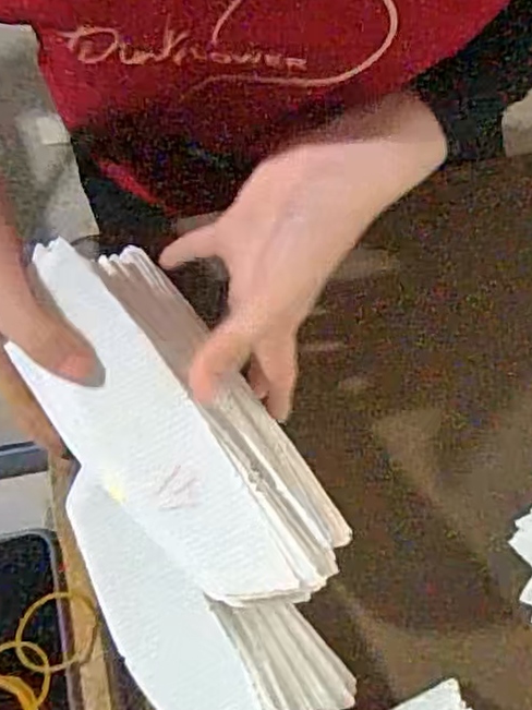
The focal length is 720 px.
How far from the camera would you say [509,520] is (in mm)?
422

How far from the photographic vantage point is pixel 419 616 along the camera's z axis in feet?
1.402

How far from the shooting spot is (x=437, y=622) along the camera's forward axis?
1.396ft

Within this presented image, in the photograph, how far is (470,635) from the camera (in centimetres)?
42.3

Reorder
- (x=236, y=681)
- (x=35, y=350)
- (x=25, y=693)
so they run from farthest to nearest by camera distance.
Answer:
(x=25, y=693) → (x=236, y=681) → (x=35, y=350)

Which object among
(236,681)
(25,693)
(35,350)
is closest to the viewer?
(35,350)

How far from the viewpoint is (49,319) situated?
32.4 cm

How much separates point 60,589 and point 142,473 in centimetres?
13.4

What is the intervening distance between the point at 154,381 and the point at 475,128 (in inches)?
8.79

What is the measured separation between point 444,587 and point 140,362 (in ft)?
0.738

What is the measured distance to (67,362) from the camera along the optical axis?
1.062 ft

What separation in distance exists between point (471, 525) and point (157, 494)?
19.5 centimetres

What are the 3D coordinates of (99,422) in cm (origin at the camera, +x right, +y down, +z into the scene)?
(-7.5, 3.0, 33.5)

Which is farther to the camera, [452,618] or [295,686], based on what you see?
[452,618]

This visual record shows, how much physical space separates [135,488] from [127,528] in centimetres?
3.5

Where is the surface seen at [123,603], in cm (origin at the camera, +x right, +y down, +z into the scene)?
(-6.8, 11.9, 36.4)

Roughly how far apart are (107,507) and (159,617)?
0.059 metres

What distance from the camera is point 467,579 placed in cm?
41.9

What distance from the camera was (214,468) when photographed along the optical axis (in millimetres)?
325

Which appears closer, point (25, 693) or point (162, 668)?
point (162, 668)

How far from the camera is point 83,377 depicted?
326mm

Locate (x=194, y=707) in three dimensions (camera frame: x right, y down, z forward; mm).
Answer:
(-33, 163, 356)

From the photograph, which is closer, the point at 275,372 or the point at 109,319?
the point at 109,319
